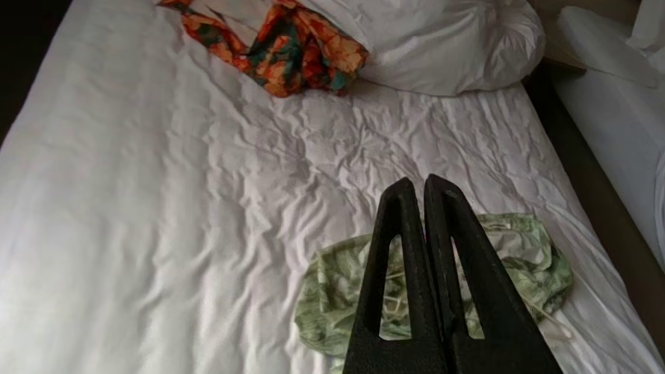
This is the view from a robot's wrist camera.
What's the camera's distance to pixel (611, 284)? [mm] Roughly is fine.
955 millimetres

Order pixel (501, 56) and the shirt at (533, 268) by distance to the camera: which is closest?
The shirt at (533, 268)

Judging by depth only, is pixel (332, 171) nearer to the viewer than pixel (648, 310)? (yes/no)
Yes

